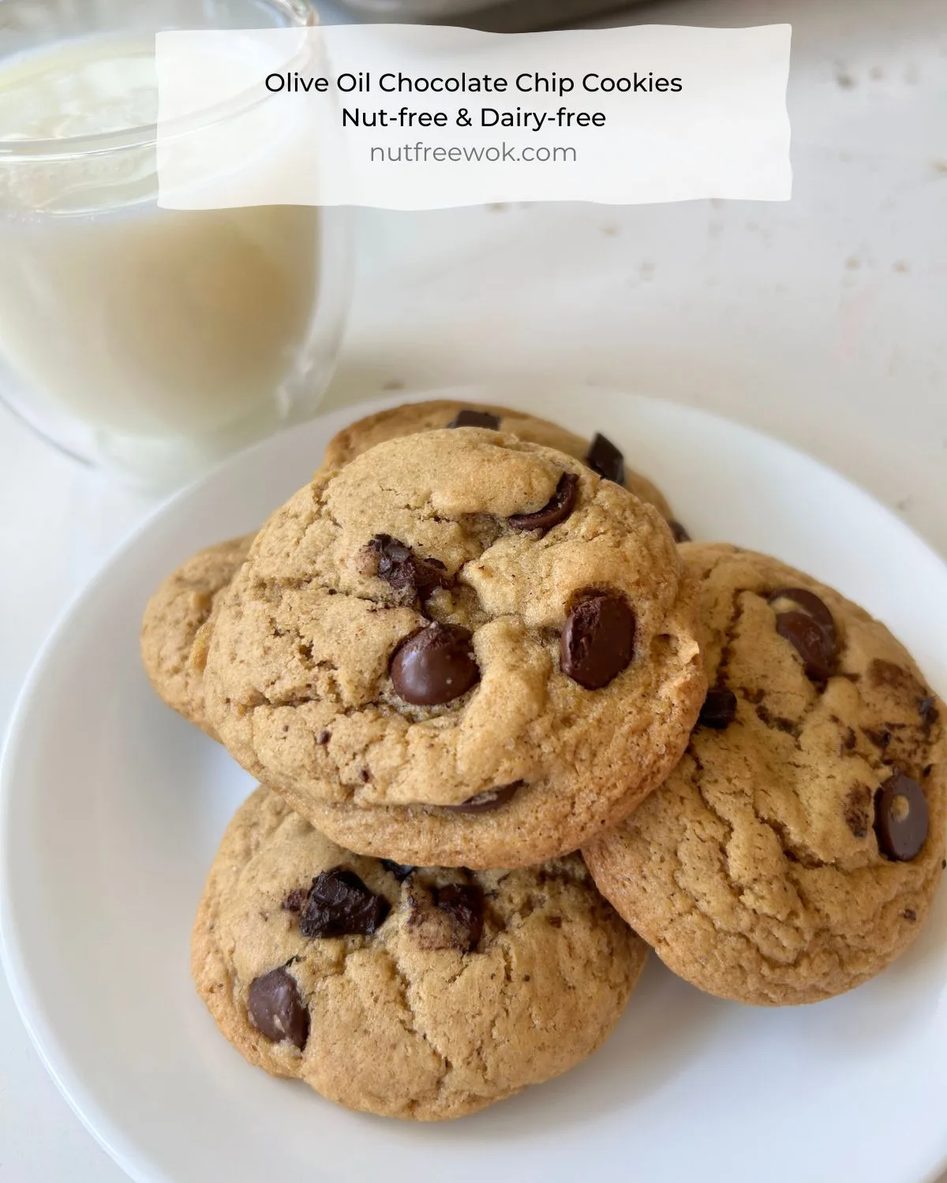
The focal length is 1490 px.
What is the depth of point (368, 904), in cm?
21.4
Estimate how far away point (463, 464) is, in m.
0.219
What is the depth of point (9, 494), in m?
0.313
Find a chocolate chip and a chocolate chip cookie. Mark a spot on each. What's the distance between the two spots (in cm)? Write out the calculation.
Chocolate chip: pixel (597, 640), depth ≈ 20.0 cm
Chocolate chip cookie: pixel (459, 651), depth ≈ 20.2 cm
Offset across the image ≈ 1.8 cm
Depth offset = 20.2 − 20.0 = 0.2 cm
Total distance = √(offset across the image² + depth offset²) = √(1.8² + 0.2²) = 1.8 cm
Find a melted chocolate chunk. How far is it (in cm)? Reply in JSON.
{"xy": [809, 631], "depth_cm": 22.4}
